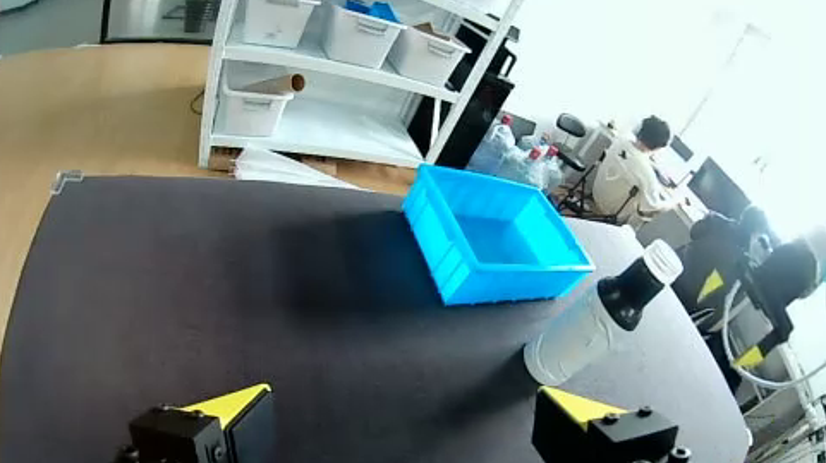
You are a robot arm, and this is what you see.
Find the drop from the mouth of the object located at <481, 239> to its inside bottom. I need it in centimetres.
6.6
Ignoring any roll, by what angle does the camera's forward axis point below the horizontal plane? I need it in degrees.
37
